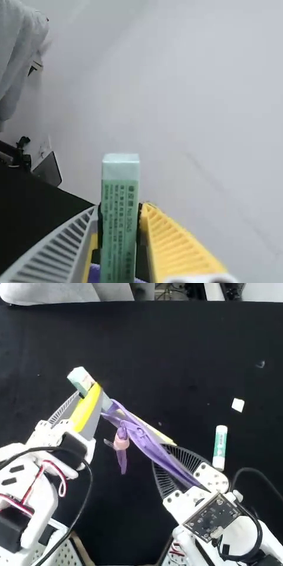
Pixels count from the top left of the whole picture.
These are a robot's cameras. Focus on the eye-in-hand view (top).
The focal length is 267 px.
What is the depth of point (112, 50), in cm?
132.3
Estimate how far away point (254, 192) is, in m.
0.680
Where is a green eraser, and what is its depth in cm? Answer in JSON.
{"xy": [119, 219], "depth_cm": 12.3}
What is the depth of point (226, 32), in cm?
93.7
